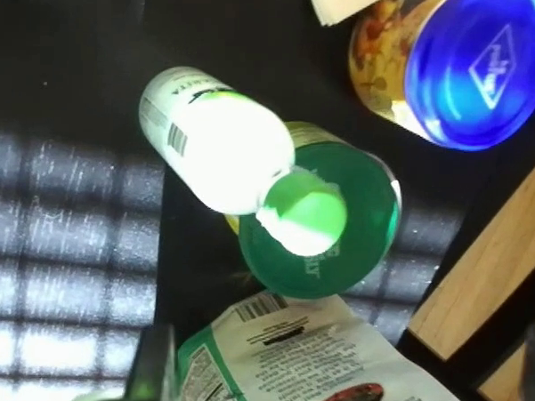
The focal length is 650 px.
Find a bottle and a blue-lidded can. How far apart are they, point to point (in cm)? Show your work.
Bottle: at (219, 136), depth ~ 26.0 cm
Blue-lidded can: at (452, 50), depth ~ 32.0 cm
Offset in the image plane ~ 12.6 cm
Depth offset = 32.0 - 26.0 = 6.0 cm
Total distance = sqrt(offset in the image plane**2 + depth offset**2) = sqrt(12.6**2 + 6.0**2) = 14.0 cm
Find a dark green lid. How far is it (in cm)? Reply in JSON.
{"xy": [318, 276], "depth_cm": 35.2}
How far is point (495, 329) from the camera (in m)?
0.824
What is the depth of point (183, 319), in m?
0.422
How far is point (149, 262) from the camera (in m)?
0.394
